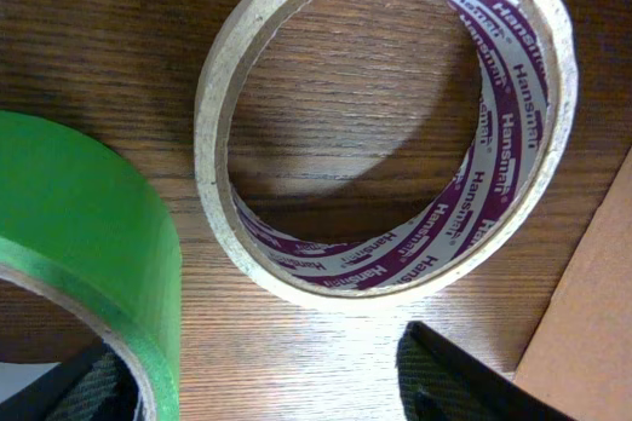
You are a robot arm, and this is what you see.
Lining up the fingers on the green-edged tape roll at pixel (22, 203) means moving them 40 mm left and 45 mm up.
